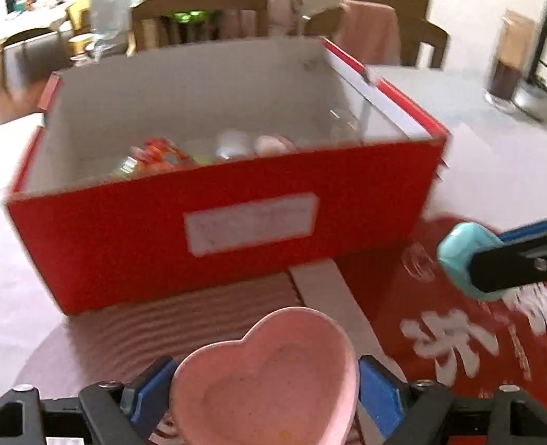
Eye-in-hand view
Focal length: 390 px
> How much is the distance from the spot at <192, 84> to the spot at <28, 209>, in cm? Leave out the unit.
24.7
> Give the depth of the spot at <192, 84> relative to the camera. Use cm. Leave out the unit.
38.3
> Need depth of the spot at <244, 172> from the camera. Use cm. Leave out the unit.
21.2
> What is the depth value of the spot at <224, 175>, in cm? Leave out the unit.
20.9
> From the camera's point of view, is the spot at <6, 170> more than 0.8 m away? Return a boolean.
False
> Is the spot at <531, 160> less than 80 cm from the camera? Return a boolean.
True
